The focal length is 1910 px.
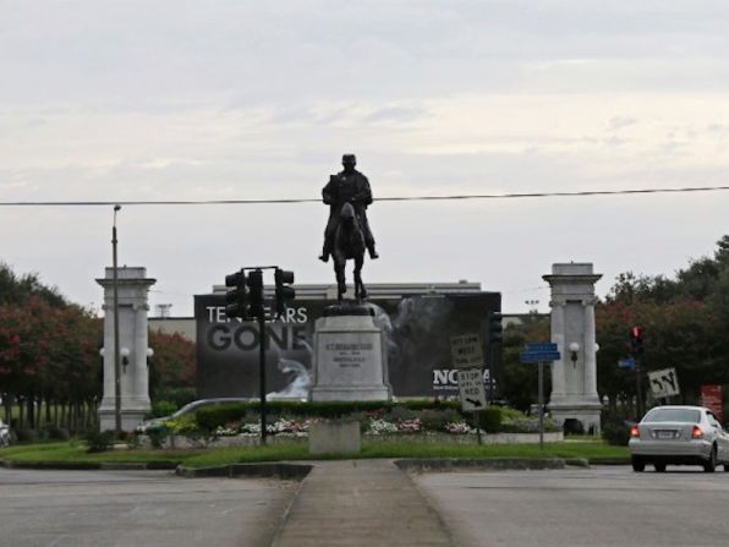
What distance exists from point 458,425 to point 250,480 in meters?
14.3

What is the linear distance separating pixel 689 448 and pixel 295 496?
1408cm

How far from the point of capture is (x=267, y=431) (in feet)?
148

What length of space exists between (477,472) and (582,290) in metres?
38.5

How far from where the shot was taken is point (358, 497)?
23.2 m

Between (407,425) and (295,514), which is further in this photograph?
(407,425)

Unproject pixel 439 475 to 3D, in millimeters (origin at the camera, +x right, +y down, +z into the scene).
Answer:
(1290, 3460, 32816)

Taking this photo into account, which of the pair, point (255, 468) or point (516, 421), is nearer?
point (255, 468)

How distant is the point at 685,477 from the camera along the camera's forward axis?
110 ft

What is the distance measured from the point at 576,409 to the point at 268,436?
90.8 feet

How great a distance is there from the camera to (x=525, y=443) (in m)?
46.4

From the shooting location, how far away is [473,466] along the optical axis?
117 feet

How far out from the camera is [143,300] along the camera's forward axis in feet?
239

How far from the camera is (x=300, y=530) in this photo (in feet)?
60.7

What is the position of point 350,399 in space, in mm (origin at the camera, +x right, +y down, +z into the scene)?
(-337, 3022, 45906)

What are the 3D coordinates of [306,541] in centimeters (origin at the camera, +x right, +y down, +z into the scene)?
(-53, 244, 1742)

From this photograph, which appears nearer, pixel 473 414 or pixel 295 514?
pixel 295 514

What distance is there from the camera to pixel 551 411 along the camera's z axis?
71205 mm

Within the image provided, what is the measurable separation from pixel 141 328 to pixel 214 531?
52.5 metres

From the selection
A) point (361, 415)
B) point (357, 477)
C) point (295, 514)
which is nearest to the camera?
point (295, 514)

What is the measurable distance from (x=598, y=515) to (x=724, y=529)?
2.23 meters

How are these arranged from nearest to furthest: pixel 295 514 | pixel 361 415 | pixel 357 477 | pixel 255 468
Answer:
pixel 295 514, pixel 357 477, pixel 255 468, pixel 361 415

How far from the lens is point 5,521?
22.7 meters
